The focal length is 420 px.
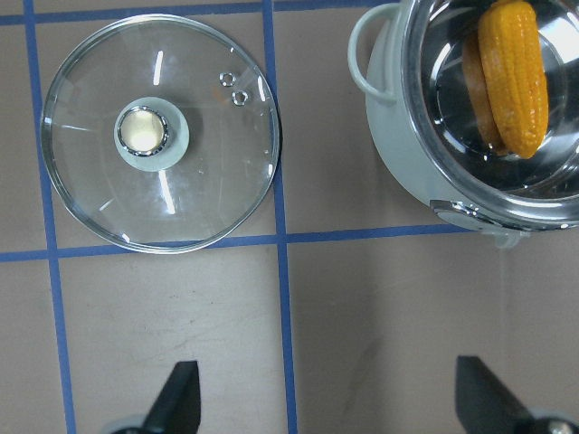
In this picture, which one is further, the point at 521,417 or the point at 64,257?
the point at 64,257

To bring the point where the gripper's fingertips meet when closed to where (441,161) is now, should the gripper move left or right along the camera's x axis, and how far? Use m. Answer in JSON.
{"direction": "right", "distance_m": 0.098}

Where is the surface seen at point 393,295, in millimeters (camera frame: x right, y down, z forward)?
(107, 85, 452)

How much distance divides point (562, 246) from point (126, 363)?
48.8cm

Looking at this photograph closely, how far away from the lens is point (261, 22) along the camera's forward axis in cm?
42.4

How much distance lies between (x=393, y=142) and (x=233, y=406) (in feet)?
1.072

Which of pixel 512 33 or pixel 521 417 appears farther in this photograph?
pixel 512 33

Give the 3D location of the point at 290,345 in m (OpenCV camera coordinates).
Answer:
(-0.003, 0.141, 0.453)

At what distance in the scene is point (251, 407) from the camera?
458mm

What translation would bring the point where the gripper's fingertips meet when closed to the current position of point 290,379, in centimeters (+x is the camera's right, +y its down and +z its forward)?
(-1.5, 12.0, 29.6)

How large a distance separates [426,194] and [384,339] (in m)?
0.179

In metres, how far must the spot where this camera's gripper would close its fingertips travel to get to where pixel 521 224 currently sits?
0.237

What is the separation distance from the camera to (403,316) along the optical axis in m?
0.454

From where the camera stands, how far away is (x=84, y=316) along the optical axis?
444 mm

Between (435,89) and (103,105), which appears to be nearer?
(435,89)

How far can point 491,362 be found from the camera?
1.512 ft

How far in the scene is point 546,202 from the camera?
325 mm

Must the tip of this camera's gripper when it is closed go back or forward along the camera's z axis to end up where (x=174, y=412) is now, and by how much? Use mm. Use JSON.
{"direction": "back", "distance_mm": 44}

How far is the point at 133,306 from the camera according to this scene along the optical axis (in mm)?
445

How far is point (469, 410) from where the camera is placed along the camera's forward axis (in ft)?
0.443

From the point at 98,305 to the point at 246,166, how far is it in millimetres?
216

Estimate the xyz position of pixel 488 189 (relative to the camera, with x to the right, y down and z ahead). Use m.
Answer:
(0.149, -0.020, 0.318)

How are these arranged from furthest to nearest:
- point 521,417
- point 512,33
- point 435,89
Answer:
point 435,89 > point 512,33 > point 521,417

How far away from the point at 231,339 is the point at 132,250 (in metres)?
0.141

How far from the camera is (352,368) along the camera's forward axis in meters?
0.457

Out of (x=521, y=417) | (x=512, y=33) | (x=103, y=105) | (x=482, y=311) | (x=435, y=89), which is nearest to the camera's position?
(x=521, y=417)

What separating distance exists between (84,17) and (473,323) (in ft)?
1.696
